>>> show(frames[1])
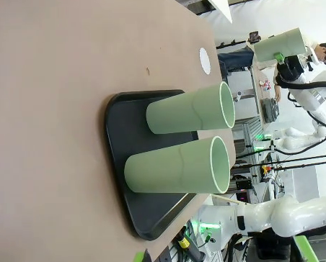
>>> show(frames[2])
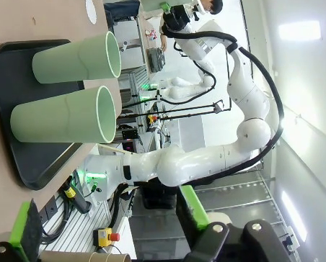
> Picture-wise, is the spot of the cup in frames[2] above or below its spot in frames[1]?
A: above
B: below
A
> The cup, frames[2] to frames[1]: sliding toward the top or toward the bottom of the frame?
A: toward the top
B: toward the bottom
B
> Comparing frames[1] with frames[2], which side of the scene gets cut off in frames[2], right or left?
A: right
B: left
B
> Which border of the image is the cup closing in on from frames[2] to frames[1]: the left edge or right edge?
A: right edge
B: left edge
A
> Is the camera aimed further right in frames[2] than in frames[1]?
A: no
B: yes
B
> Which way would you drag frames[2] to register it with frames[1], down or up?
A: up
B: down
B
